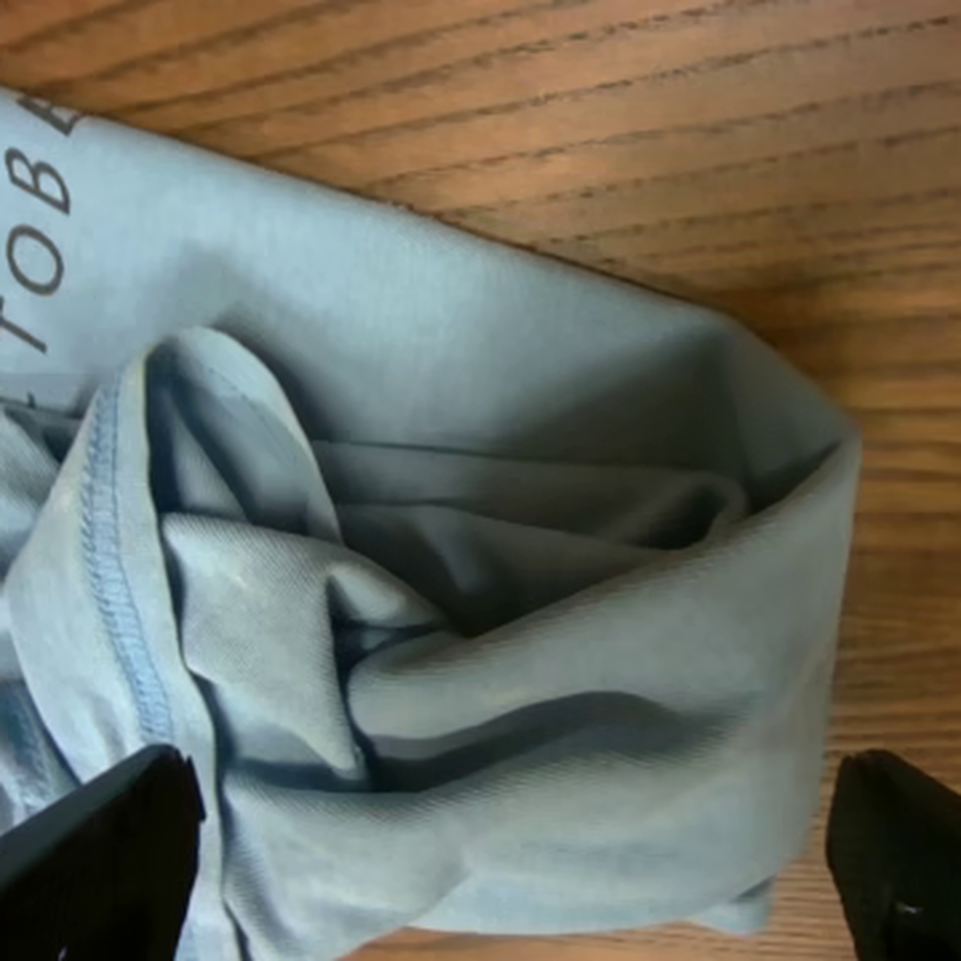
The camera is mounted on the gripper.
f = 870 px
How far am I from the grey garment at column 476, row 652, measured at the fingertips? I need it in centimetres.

5.4

